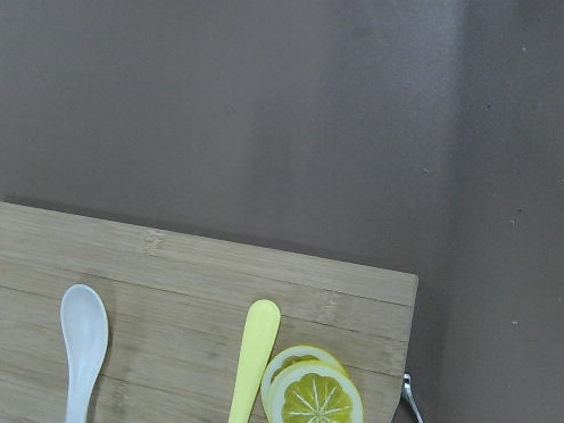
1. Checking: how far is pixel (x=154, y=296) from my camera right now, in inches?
about 14.8in
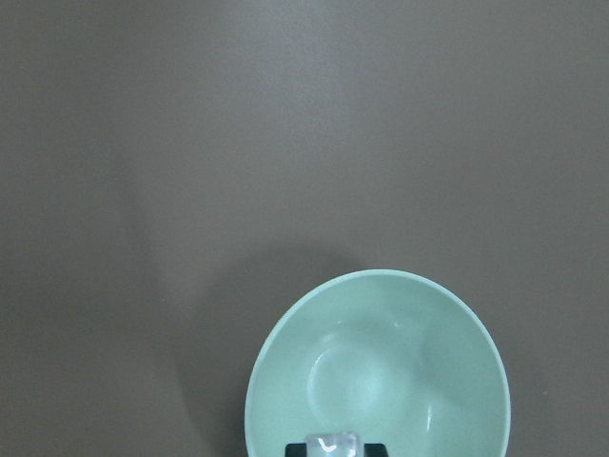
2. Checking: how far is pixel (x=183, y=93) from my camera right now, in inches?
about 10.8in
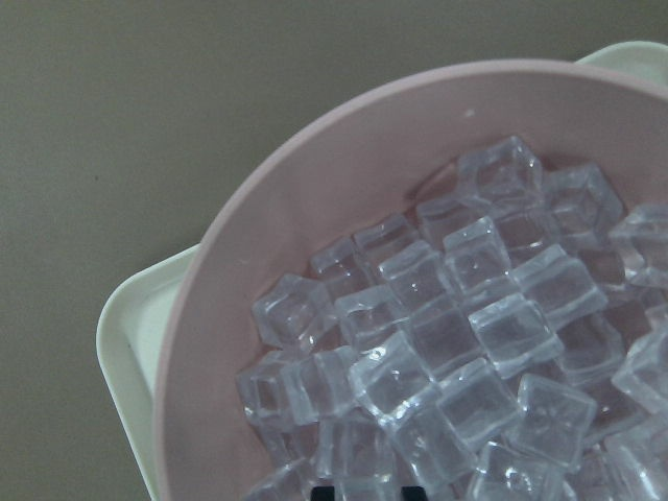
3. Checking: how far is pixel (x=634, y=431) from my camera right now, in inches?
about 6.3in
